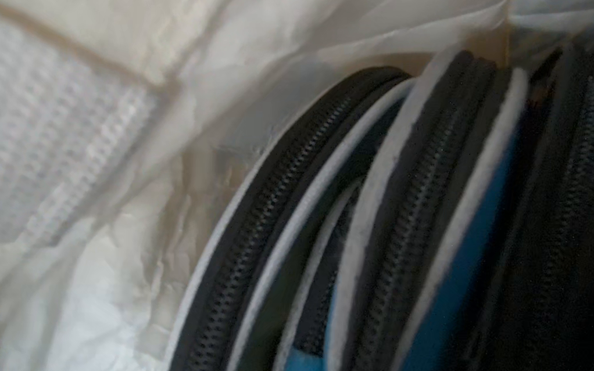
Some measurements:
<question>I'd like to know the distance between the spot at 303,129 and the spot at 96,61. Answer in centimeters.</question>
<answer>3.8 cm</answer>
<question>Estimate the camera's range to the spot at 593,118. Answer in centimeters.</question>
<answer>8.2 cm</answer>
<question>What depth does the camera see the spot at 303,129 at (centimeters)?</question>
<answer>8.3 cm</answer>
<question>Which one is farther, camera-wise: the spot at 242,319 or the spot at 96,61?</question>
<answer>The spot at 242,319</answer>
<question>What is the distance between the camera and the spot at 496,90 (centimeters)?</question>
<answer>8.1 cm</answer>
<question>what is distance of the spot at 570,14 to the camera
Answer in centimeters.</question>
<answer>9.5 cm</answer>
